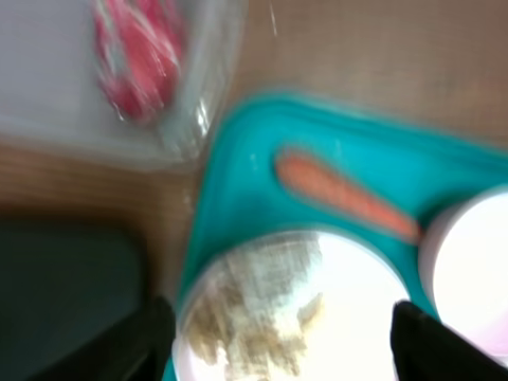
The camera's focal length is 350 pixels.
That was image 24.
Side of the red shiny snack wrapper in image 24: left.
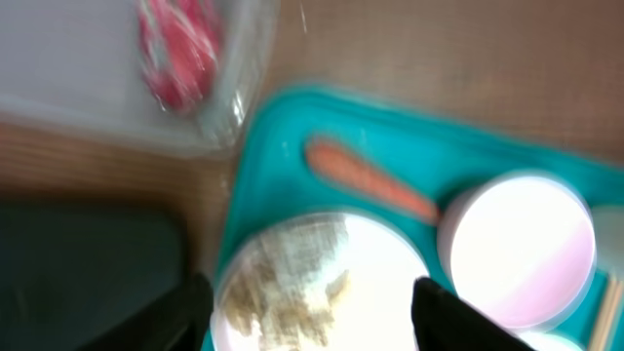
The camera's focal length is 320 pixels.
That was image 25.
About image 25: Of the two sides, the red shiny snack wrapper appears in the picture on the left.
